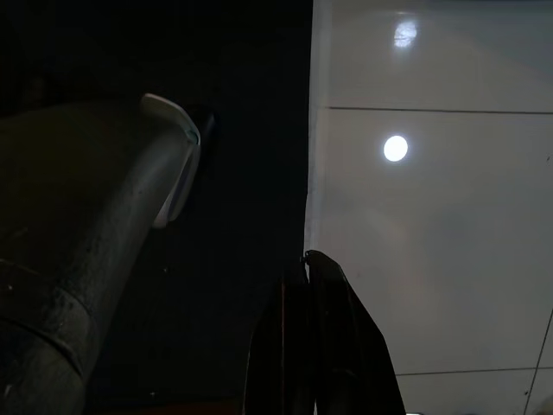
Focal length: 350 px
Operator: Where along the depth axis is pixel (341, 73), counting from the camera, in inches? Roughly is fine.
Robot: Approximately 24 inches.
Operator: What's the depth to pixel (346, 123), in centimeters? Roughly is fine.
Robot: 64 centimeters, roughly.
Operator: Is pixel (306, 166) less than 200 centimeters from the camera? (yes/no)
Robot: yes
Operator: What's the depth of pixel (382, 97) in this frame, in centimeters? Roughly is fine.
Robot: Around 63 centimeters.
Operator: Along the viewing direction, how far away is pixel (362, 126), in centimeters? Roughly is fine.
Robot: 64 centimeters.
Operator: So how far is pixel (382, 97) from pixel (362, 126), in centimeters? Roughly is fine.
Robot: Close to 6 centimeters.
